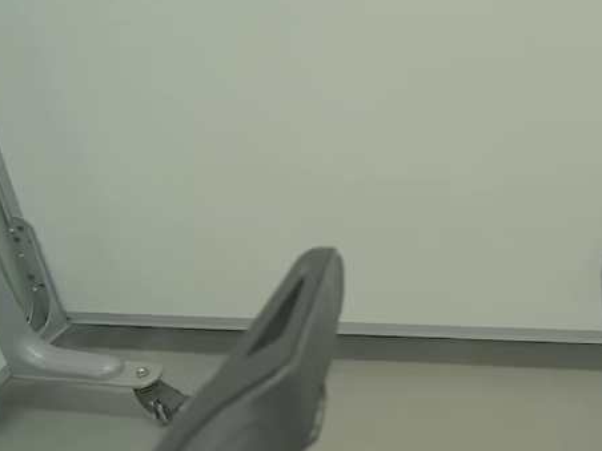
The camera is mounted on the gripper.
Give me the range from the camera to the surface at (295,125). -> 81.9 cm
i need the depth for the surface at (524,302) -> 81.4 cm
Distance, the surface at (337,95) to the surface at (185,310)? -> 41.4 cm
